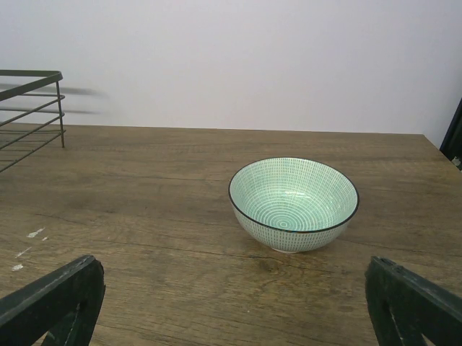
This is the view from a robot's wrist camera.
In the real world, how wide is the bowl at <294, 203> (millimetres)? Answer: about 108 mm
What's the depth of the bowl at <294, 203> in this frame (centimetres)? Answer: about 29 cm
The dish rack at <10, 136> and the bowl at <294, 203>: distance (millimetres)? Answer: about 527 mm
